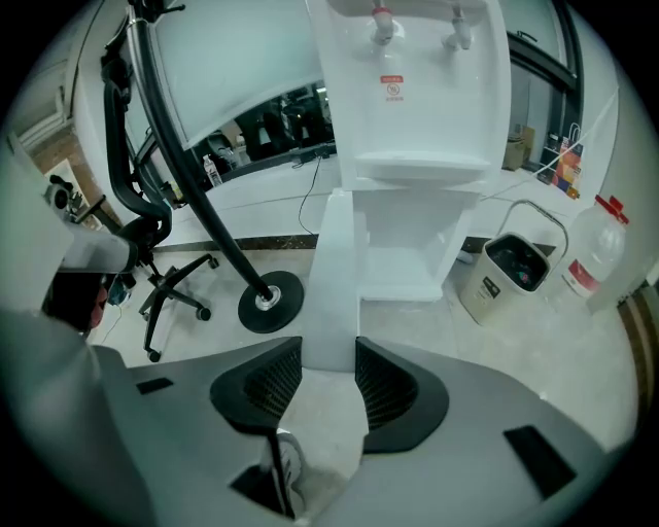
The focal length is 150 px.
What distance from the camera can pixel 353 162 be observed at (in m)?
0.228

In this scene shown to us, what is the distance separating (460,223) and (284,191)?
622 millimetres

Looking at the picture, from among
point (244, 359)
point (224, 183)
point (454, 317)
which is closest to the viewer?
point (244, 359)

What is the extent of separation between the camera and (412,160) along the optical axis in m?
0.188

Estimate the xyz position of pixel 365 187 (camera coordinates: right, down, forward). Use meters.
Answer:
(0.064, -0.132, 0.255)

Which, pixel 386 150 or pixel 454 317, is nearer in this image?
pixel 386 150

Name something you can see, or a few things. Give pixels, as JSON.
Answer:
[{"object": "water jug", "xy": [594, 257]}, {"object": "white water dispenser", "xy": [416, 114]}]

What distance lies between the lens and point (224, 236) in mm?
389

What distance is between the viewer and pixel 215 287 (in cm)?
73.9

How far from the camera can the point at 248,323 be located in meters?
0.542

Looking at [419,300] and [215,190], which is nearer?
[419,300]

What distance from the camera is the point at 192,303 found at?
1.886ft

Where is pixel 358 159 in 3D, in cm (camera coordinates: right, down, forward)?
(4.9, -16.8, 22.3)

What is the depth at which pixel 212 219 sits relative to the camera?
346 millimetres

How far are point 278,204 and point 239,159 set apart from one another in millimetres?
761

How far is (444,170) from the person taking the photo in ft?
0.592

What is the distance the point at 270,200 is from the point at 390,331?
0.710 m

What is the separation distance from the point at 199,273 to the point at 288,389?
1.150 metres
